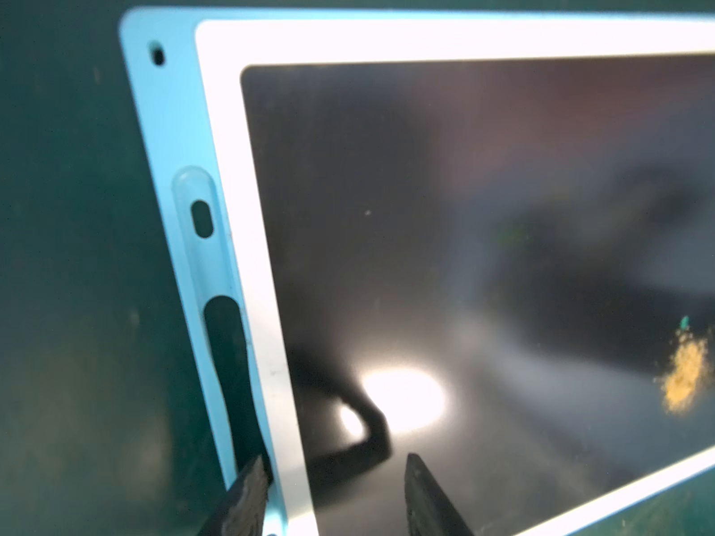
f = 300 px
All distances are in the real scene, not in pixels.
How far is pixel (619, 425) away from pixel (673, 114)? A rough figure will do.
about 5 inches
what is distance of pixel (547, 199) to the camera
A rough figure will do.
about 4 inches
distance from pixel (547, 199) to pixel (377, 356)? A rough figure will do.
about 3 inches
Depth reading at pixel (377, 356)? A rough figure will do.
about 4 inches
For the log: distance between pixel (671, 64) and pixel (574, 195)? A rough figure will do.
about 2 inches
